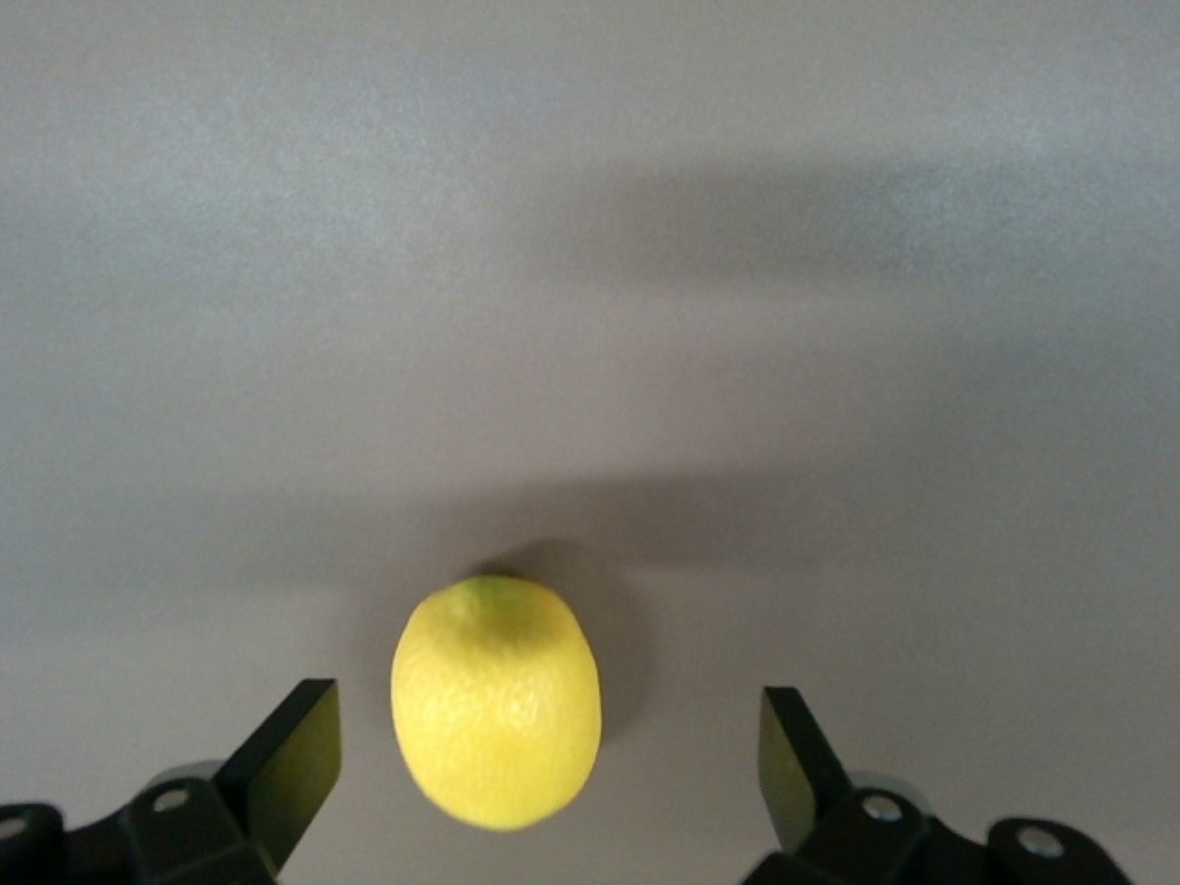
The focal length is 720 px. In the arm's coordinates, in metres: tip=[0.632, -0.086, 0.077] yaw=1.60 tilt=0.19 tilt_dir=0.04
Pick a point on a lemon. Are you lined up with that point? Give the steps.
Lemon: pixel (493, 683)
Going straight down, the gripper lands at: (558, 629)
Offset right in the picture ≈ -0.017 m
Offset up in the picture ≈ -0.008 m
Picture right, in the arm's axes = (cos(yaw), sin(yaw)) = (cos(1.60), sin(1.60)) = (-0.029, 1.000)
Picture up, in the arm's axes = (-sin(yaw), cos(yaw)) = (-1.000, -0.029)
Move = offset right * picture right + offset up * picture up = -0.017 * (-0.029, 1.000) + (-0.008) * (-1.000, -0.029) = (0.008, -0.017) m
Target = tip + move = (0.632, -0.086) + (0.008, -0.017) = (0.640, -0.103) m
Distance to move = sqrt(0.008^2 + (-0.017)^2) = 0.019 m
Lined up (within 0.02 m)? 0.019 < 0.02, so yes
